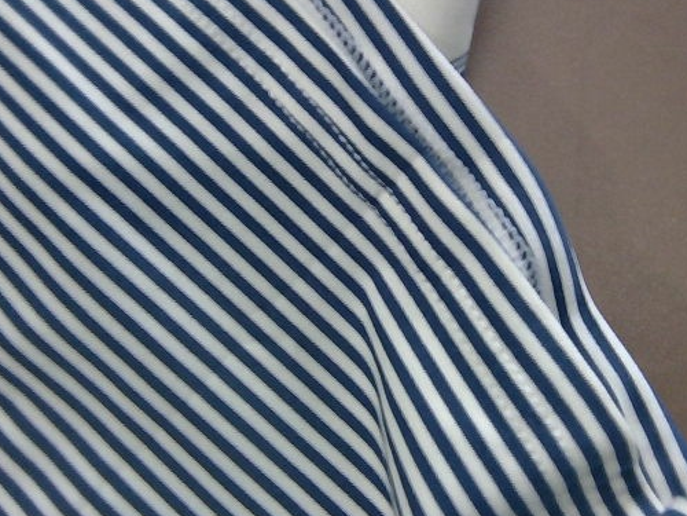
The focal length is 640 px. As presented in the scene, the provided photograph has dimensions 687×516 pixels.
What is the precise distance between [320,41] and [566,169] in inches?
2.73

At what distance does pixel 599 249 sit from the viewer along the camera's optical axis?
0.16 m

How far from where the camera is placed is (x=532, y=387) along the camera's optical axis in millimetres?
135

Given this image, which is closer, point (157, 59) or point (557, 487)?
point (557, 487)

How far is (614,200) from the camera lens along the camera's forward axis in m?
0.16

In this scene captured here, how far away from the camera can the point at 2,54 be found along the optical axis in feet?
0.52

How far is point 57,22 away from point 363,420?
0.402 ft

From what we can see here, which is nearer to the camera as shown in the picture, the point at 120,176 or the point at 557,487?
the point at 557,487

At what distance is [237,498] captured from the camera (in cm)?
15.3

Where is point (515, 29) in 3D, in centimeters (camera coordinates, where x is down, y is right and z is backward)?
(-5.9, 4.4, -16.1)

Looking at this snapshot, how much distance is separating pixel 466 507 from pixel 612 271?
0.07 m

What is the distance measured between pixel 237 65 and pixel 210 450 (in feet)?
0.31

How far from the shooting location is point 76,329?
155 mm

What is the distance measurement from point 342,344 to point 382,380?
1.3 centimetres

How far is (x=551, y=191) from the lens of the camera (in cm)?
16.0

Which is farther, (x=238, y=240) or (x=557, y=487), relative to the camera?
(x=238, y=240)

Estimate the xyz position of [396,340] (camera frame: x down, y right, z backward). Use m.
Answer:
(0.019, 0.012, -0.146)

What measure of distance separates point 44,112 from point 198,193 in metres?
0.04

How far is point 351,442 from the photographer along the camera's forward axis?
0.496 ft

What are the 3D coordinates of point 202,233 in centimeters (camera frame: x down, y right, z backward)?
(-0.6, -3.4, -15.6)

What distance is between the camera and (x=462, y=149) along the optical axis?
0.15 meters
